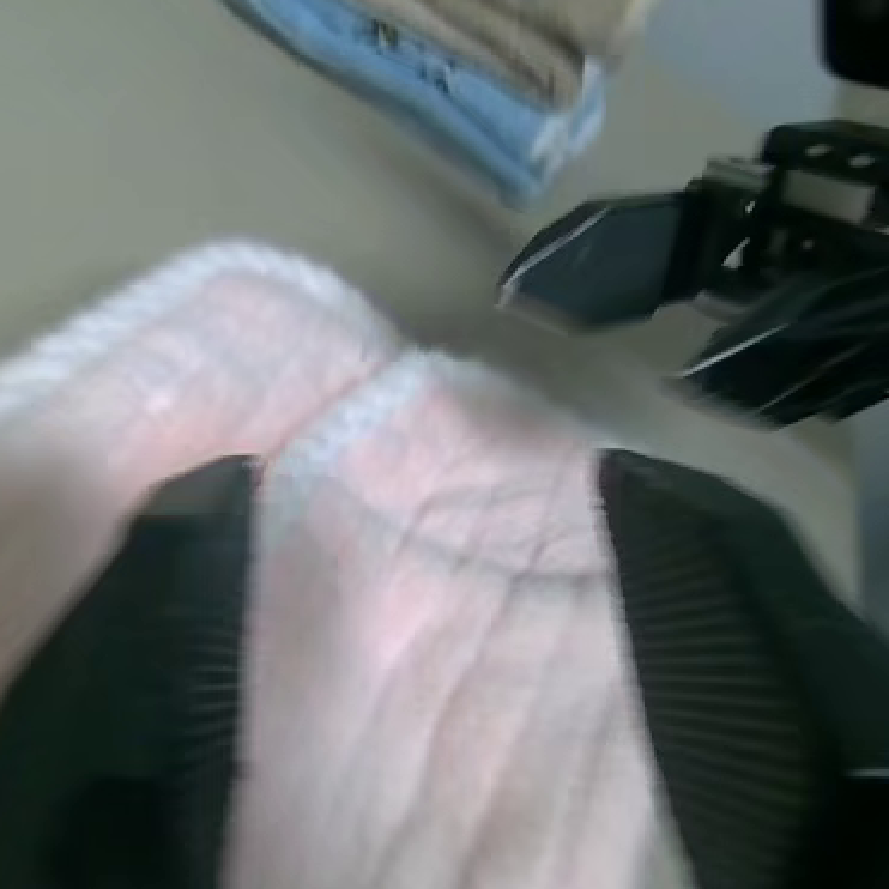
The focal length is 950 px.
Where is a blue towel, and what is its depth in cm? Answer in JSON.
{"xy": [490, 125], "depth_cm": 37.0}
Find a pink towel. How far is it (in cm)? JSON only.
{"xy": [442, 806], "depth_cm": 17.7}
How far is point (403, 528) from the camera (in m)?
0.206
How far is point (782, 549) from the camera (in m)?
0.075
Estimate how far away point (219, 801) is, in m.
0.078
